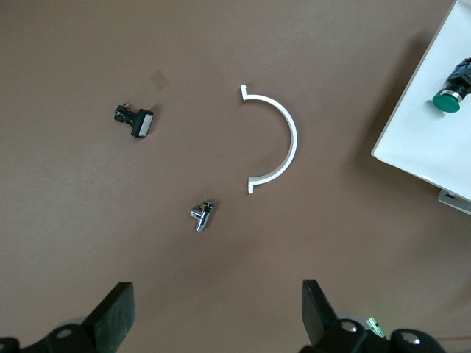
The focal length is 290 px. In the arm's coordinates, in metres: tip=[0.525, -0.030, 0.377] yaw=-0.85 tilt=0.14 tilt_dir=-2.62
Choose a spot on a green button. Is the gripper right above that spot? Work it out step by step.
Green button: at (447, 103)
Spot straight below the gripper: (237, 168)
Offset right in the image: about 0.313 m
Offset up in the image: about 0.109 m
Image right, in the arm's axes = (cos(yaw), sin(yaw)) = (cos(-0.85), sin(-0.85)) = (0.660, -0.751)
Image up, in the arm's axes = (-sin(yaw), cos(yaw)) = (0.751, 0.660)
Move = offset right * image right + offset up * image up = 0.313 * (0.660, -0.751) + 0.109 * (0.751, 0.660) = (0.288, -0.163) m
Target = tip + move = (0.525, -0.030) + (0.288, -0.163) = (0.813, -0.193) m
Length of the move = sqrt(0.288^2 + (-0.163)^2) = 0.331 m
Lined up (within 0.02 m)? 0.331 >= 0.02, so no
